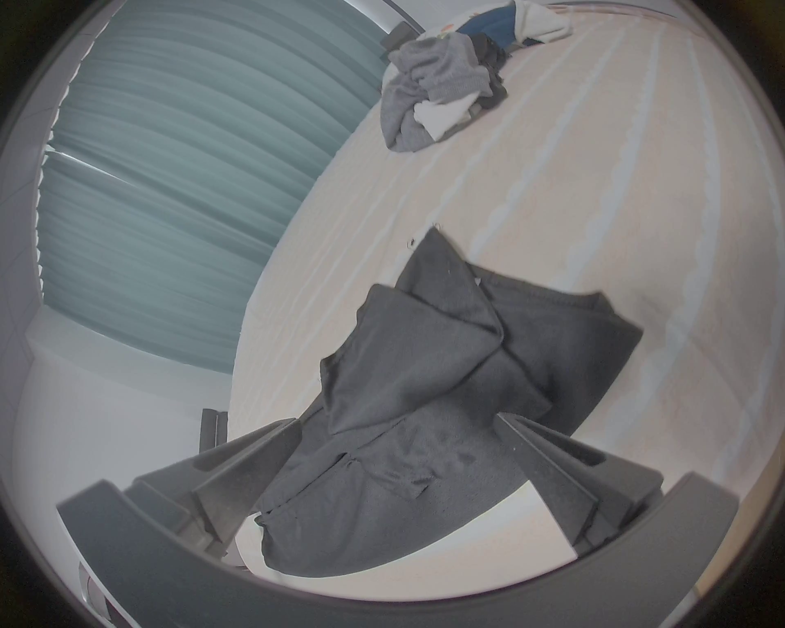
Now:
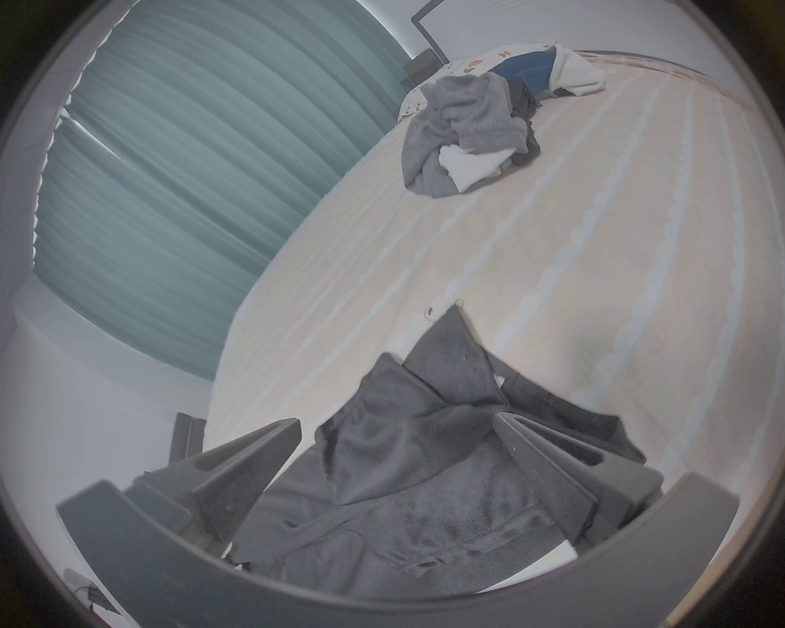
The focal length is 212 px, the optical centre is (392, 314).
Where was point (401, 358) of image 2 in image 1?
[390, 286]
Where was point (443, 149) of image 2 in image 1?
[416, 106]
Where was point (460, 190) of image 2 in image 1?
[435, 139]
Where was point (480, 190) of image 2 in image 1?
[453, 136]
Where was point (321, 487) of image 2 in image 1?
[326, 423]
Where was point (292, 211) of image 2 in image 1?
[291, 198]
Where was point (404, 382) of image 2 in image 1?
[394, 303]
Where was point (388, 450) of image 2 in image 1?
[380, 367]
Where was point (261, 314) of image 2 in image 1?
[271, 295]
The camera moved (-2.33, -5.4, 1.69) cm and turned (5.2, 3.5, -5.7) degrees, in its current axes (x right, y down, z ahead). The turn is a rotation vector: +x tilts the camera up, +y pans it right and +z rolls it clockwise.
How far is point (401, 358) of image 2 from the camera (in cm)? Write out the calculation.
In image 1: (390, 286)
Lens distortion: small
Corrected for the turn = (390, 286) rotated by (-5.2, -3.5, 5.7) degrees = (379, 305)
Shift in y = 305 − 358 = -53 px
Pixels from centre = 305 − 314 = -9 px
Depth = (focal length × move down − pixels from centre × move ahead) ÷ shift = (212 × (-5.4) − (-9) × 1.69) ÷ (-53) = (-1144.8 − (-15.21)) ÷ (-53) = -1129.59 ÷ (-53) = 21.3 cm
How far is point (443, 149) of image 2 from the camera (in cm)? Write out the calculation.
In image 1: (416, 106)
Lens distortion: too large to triangulate
Estimated depth ≈ 27.0 cm
